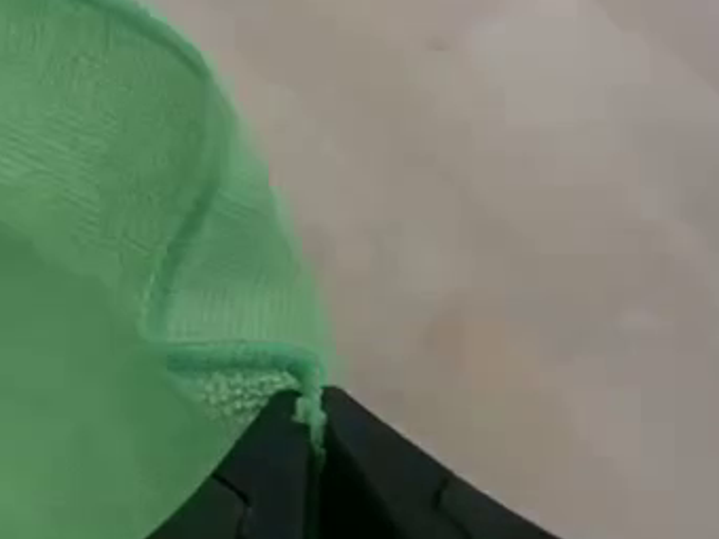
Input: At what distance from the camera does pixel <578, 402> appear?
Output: That's 180 millimetres.
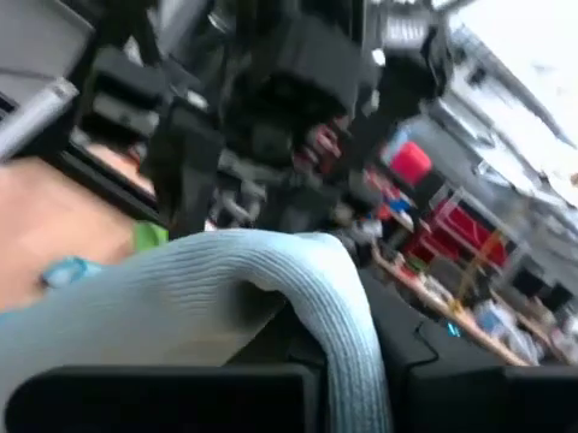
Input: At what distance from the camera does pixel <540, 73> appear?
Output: That's 3716 millimetres.
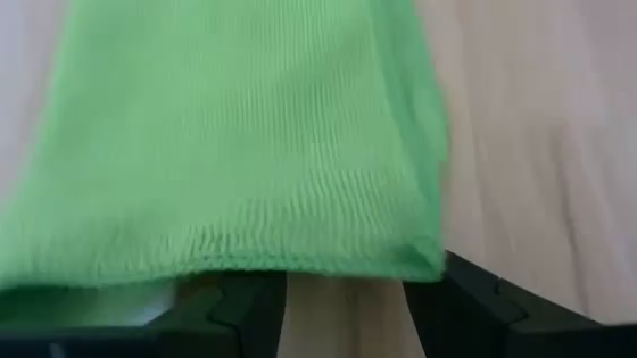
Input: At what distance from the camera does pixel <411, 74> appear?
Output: That's 142 millimetres.
